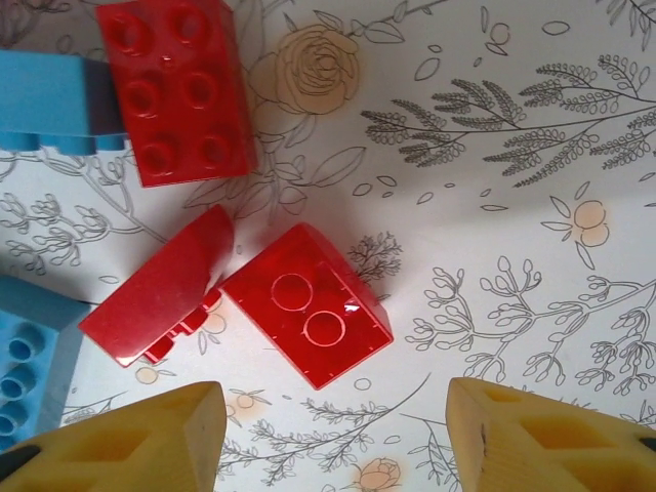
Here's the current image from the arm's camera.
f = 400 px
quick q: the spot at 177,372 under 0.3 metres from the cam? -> Yes
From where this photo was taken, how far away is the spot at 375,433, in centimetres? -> 16.5 centimetres
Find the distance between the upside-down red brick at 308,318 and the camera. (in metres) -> 0.123 metres
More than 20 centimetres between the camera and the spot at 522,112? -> No
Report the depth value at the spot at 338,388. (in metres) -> 0.159 metres
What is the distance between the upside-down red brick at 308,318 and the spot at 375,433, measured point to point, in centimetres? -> 7.4 centimetres
